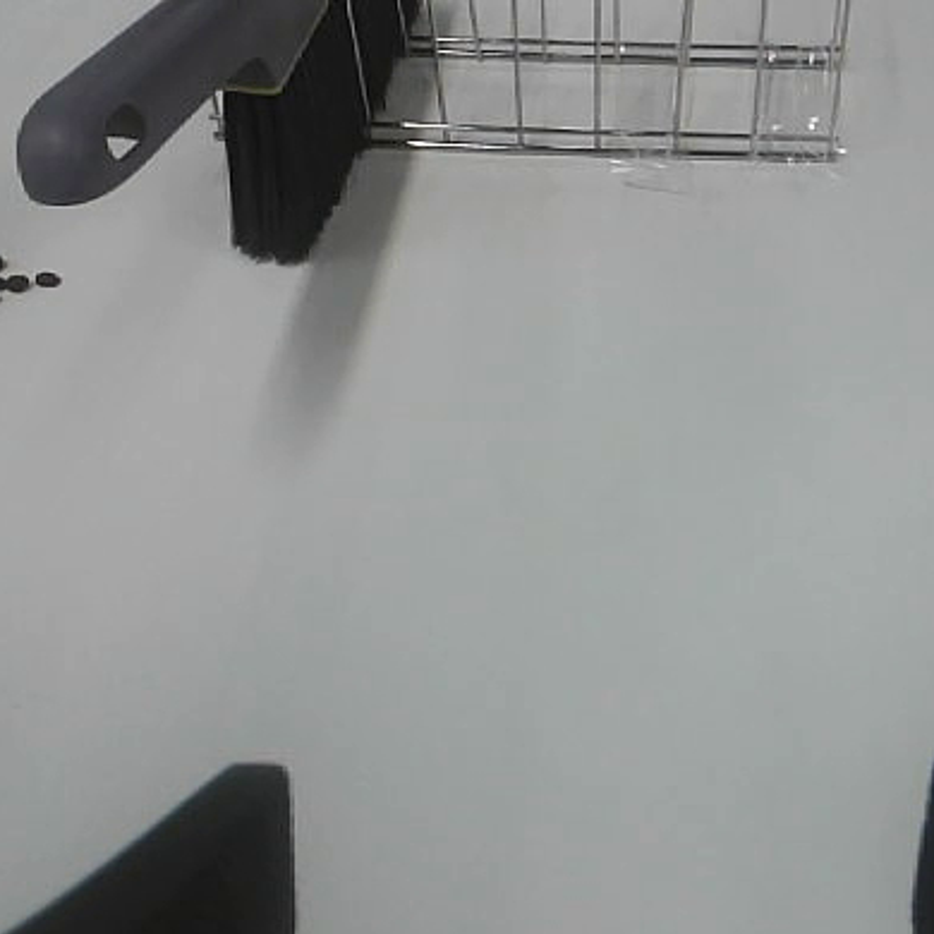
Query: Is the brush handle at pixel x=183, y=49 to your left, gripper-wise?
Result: Yes.
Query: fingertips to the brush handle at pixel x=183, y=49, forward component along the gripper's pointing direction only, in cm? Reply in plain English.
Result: Looks like 32.7 centimeters.
